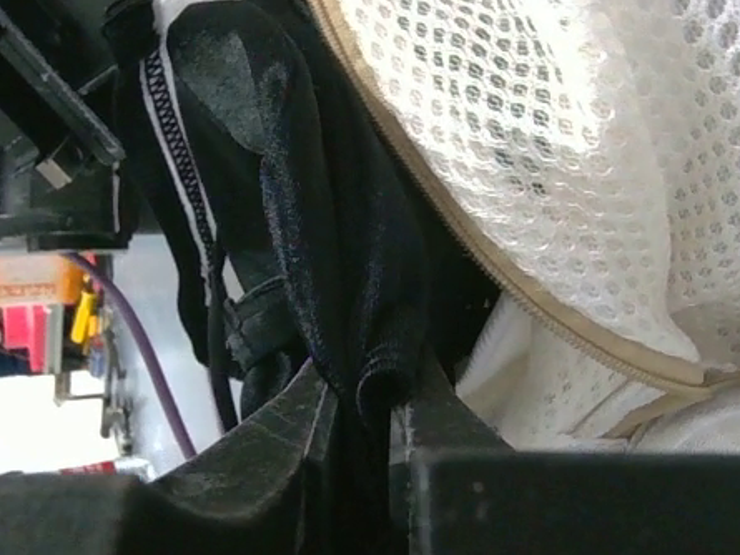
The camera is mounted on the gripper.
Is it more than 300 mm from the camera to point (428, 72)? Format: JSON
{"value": false}
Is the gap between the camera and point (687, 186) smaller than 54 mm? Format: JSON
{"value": false}
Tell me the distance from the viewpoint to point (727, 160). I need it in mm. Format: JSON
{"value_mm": 117}
